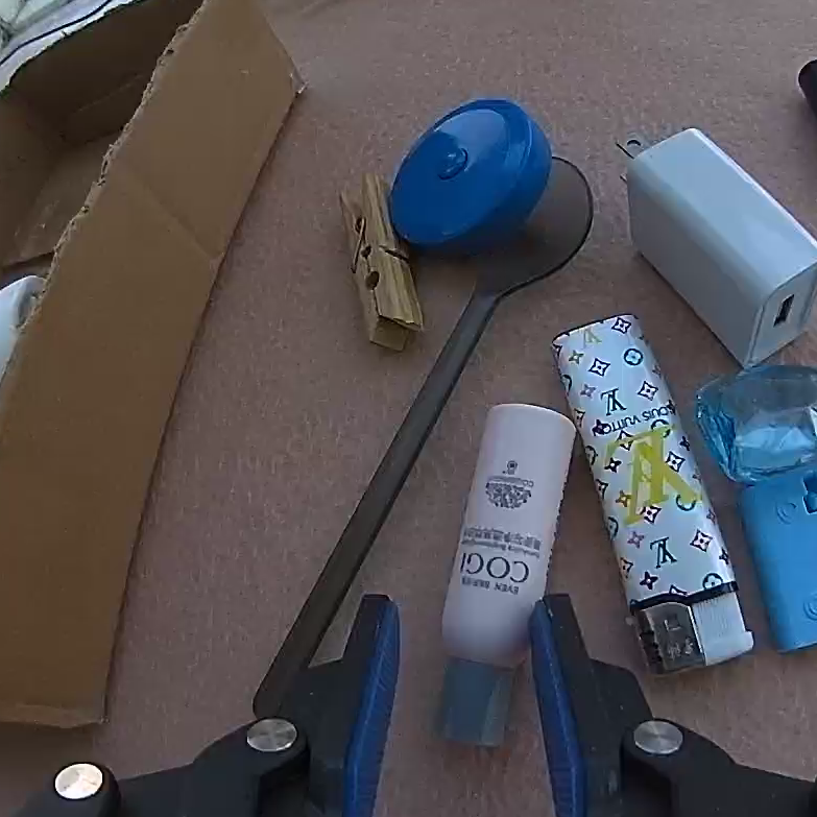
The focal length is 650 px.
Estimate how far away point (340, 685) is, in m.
0.091
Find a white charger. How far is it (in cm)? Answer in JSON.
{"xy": [723, 242], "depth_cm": 12.0}
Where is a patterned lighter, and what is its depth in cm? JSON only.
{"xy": [659, 521], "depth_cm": 12.8}
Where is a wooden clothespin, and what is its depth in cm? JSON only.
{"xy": [393, 318], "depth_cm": 15.9}
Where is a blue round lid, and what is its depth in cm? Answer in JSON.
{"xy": [474, 176], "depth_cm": 15.9}
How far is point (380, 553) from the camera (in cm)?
15.3
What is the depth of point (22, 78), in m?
0.225
